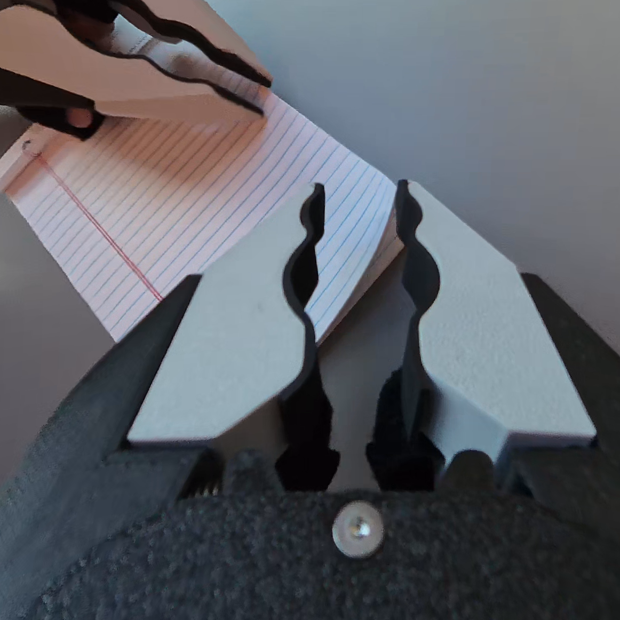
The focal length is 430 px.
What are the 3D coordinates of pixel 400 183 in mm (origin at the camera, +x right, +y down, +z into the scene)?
(30, -42, 131)

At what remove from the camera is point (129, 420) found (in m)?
0.074

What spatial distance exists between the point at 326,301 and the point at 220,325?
0.090 meters

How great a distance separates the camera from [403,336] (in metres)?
0.163

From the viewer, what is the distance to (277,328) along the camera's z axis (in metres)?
0.085

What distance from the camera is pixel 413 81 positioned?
0.171m

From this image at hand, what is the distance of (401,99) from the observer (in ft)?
0.566

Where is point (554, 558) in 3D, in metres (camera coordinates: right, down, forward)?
(0.027, 0.026, 0.049)

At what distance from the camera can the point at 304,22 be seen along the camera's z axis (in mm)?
195

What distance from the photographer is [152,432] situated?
2.83 inches

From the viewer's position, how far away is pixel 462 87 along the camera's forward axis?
0.163 meters

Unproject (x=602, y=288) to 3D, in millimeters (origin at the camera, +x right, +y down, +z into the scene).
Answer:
(104, -8, 139)

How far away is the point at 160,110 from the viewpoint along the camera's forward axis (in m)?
0.173
